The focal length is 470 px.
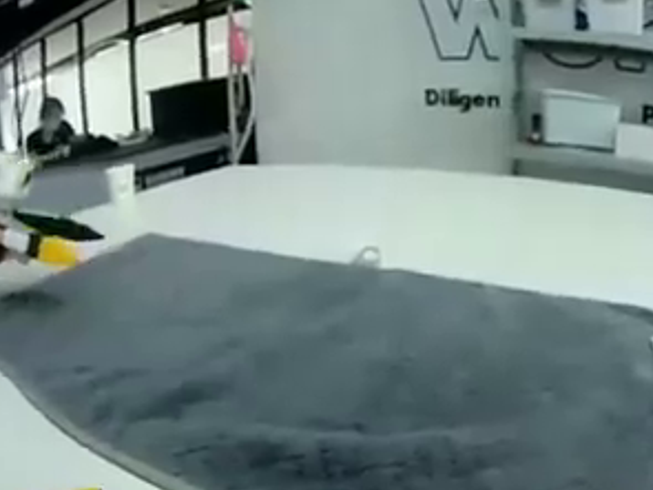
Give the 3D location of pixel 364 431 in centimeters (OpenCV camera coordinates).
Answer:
(2.1, 10.6, 25.2)

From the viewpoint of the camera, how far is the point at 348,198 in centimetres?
86.8

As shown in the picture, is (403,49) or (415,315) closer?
(415,315)

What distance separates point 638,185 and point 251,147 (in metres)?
2.498

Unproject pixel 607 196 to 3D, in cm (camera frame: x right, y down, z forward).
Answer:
(57.1, -11.3, 83.5)

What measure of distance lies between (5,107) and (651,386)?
7.708 m

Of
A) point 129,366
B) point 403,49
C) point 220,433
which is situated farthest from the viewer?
point 403,49

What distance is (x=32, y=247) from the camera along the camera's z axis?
444 millimetres

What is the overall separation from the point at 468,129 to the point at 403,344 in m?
2.530

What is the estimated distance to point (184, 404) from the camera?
28.7 centimetres

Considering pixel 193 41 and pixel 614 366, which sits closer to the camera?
pixel 614 366

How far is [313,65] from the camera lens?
2.874 m

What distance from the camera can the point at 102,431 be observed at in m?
0.260

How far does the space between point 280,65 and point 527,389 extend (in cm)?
299.8

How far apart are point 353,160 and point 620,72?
1.745 metres

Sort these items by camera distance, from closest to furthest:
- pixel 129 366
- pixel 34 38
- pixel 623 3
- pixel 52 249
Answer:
pixel 129 366 → pixel 52 249 → pixel 623 3 → pixel 34 38

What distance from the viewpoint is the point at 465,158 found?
8.819 ft

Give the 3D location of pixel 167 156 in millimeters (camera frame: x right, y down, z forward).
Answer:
(-984, -559, 2749)

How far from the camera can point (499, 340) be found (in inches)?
13.17

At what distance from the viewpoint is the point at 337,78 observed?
2858 mm

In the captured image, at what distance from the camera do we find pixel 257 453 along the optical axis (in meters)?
0.240

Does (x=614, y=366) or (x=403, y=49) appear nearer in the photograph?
(x=614, y=366)

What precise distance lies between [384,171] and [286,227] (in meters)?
0.517
